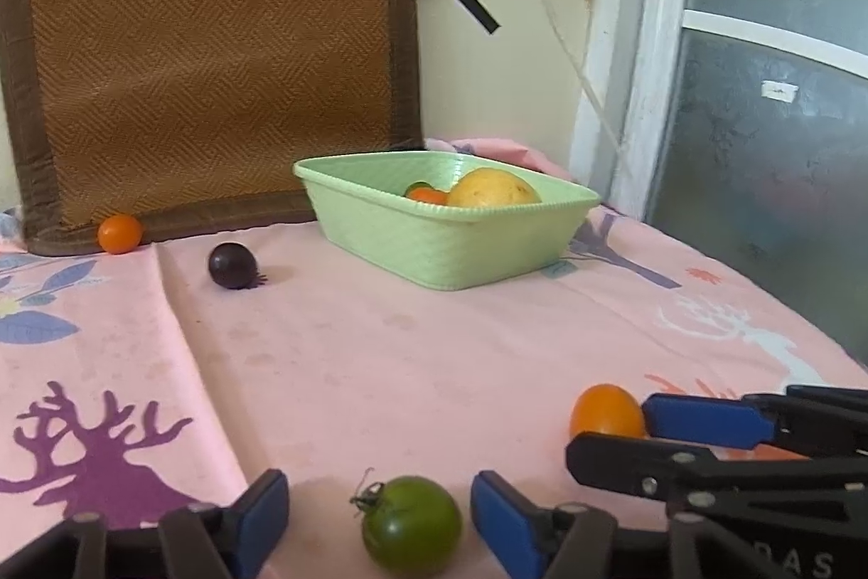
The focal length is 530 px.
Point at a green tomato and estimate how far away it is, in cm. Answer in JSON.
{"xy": [411, 527], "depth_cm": 13.4}
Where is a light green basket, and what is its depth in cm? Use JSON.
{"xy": [446, 241], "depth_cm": 27.8}
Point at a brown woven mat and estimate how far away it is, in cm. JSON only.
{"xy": [212, 56], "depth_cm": 38.4}
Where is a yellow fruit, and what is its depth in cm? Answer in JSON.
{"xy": [493, 189], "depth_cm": 30.2}
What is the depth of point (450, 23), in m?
0.478
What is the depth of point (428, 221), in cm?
26.9
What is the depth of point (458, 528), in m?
0.140
